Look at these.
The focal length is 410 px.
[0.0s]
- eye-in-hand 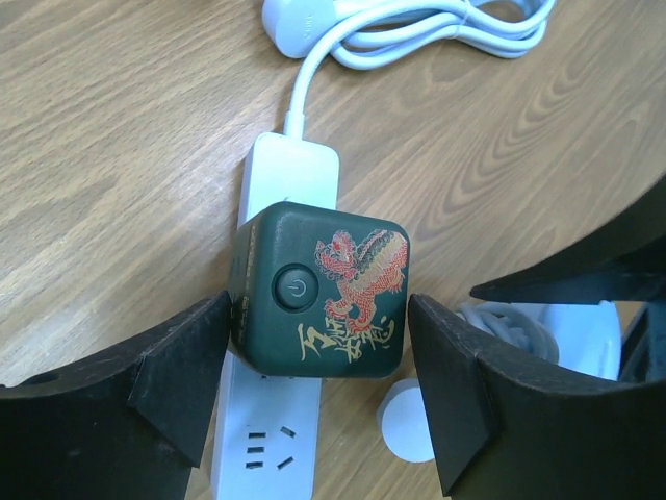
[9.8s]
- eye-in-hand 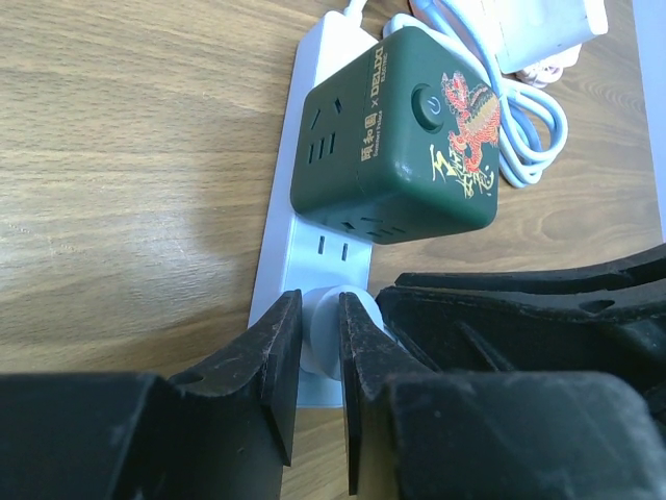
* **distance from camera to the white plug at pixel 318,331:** 14 centimeters
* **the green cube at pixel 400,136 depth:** 12 centimeters
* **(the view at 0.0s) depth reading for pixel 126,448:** 7 centimeters
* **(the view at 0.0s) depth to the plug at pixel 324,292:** 13 centimeters
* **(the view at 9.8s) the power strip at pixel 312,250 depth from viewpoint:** 17 centimeters
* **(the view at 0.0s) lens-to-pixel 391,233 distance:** 14 centimeters
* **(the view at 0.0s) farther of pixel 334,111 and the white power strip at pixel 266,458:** Pixel 334,111
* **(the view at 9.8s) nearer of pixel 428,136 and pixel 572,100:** Pixel 428,136
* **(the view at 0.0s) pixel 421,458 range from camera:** 20 centimeters
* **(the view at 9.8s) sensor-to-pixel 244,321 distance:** 17 centimeters
